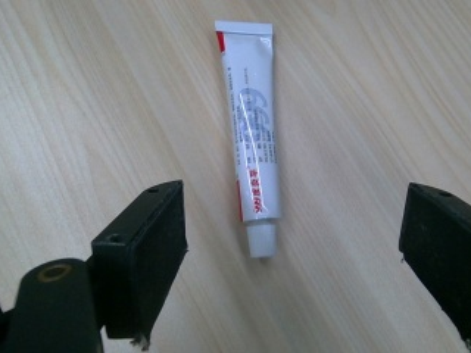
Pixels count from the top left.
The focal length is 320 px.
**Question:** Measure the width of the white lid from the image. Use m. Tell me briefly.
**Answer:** Just about 0.012 meters.

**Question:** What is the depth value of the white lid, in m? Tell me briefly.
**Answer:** 0.159 meters.

